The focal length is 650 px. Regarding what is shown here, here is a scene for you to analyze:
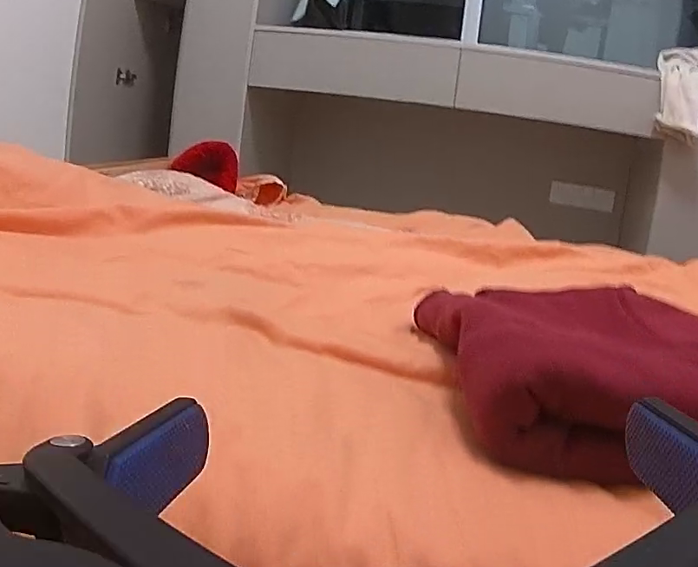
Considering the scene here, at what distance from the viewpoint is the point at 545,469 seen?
287mm

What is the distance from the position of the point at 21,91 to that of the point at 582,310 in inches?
72.65

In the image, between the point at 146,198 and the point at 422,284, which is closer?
the point at 422,284

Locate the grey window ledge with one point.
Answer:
(451, 74)

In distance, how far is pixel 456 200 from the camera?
8.101 feet

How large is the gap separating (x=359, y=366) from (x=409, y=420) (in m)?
0.073

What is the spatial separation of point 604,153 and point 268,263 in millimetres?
2017

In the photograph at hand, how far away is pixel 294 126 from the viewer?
2.509 m

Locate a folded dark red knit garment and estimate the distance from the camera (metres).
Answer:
(618, 380), 0.281 metres

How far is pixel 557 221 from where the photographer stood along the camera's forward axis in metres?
2.389

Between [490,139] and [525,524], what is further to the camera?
[490,139]

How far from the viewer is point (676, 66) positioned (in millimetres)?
1747

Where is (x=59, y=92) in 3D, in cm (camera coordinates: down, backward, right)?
(-60.3, -190.7, -96.0)

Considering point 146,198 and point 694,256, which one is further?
point 694,256

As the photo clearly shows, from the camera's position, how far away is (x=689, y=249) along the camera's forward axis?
1803 mm

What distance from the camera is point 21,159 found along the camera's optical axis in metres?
0.701

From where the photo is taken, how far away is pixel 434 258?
70.6 cm

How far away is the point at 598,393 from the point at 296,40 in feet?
6.328

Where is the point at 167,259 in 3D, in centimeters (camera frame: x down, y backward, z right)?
(-2.1, -60.6, -17.4)
